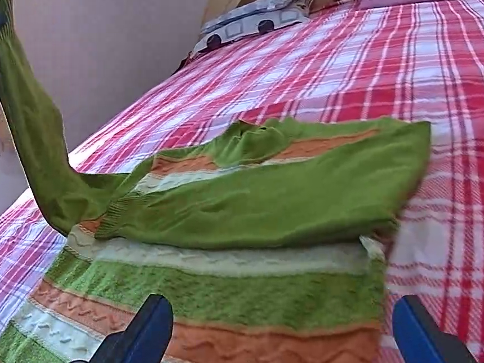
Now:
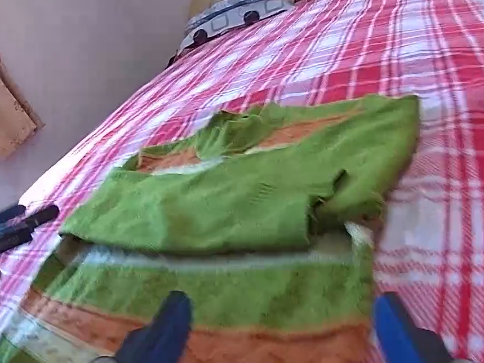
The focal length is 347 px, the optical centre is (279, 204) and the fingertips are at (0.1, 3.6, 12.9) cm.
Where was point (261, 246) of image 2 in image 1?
[279, 251]
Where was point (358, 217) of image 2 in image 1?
[371, 232]
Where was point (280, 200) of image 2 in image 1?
[297, 211]
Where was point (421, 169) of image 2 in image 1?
[430, 191]
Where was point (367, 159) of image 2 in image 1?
[380, 179]
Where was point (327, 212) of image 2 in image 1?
[342, 225]
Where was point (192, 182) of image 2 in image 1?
[210, 188]
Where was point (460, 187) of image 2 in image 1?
[464, 210]
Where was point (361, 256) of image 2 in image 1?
[374, 268]
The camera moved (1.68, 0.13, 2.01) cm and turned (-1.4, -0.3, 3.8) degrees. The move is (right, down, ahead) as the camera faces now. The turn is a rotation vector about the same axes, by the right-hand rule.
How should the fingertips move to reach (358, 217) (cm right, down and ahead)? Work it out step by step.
In image 1: (371, 232)
Lens distortion: too large to triangulate
Estimated depth ≈ 20.8 cm
Right of the camera = (x - centre x) · depth / focal length = (358 - 279) · 20.8 / 347 = 4.7 cm
Down from the camera = (y - centre y) · depth / focal length = (217 - 204) · 20.8 / 347 = 0.8 cm
Offset = (right, down, depth) - fingertips = (4.7, 0.8, 20.8) - (0.1, 3.6, 12.9) = (4.6, -2.8, 7.9) cm
Between the fingers? no
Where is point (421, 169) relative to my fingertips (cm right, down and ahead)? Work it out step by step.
In image 1: (430, 191)
Lens distortion: too large to triangulate
Estimated depth ≈ 24.2 cm
Right of the camera ≈ 10.6 cm
Down from the camera ≈ -2.6 cm
Offset = (right, down, depth) - fingertips = (10.6, -2.6, 24.2) - (0.1, 3.6, 12.9) = (10.5, -6.2, 11.3) cm
Between the fingers? no
